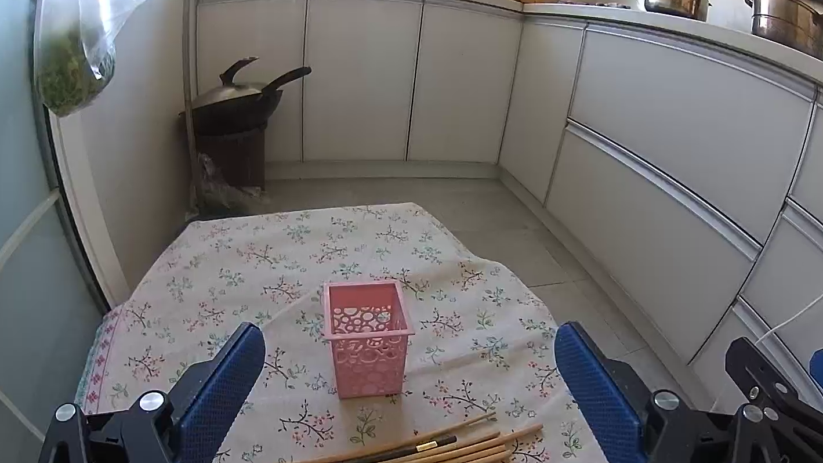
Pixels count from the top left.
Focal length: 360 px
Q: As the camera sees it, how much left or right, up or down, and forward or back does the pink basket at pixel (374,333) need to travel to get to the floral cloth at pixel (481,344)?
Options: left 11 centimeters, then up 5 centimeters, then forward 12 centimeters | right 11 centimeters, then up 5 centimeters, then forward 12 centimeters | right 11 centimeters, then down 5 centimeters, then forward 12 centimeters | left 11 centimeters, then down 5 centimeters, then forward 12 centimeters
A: right 11 centimeters, then down 5 centimeters, then forward 12 centimeters
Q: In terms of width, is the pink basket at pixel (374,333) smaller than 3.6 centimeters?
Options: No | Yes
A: No
